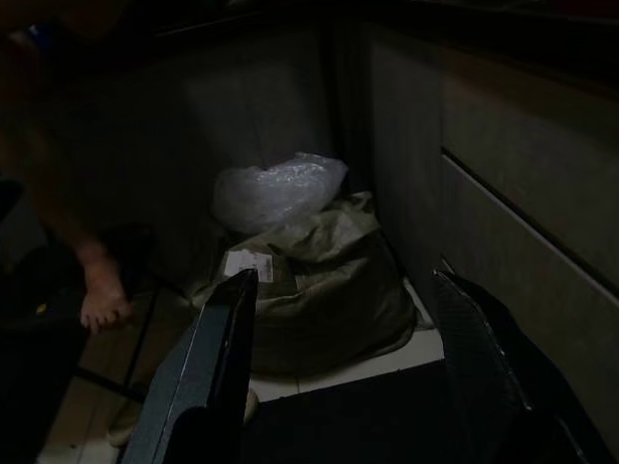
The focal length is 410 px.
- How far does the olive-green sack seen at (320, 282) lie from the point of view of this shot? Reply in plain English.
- 98.7cm.
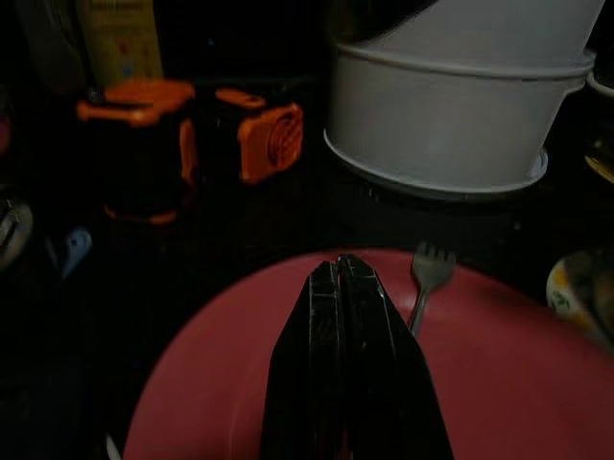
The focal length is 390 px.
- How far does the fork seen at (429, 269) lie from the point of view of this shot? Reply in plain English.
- 23.3cm.
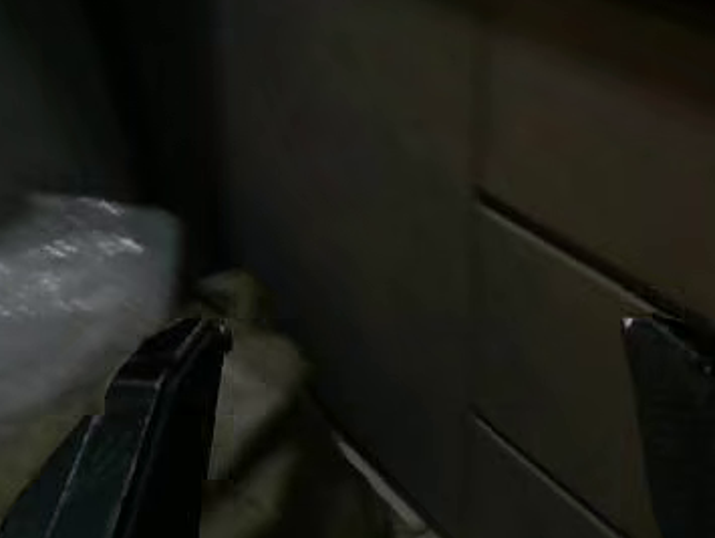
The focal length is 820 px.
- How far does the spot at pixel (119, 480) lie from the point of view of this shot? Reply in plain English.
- 7.3cm.
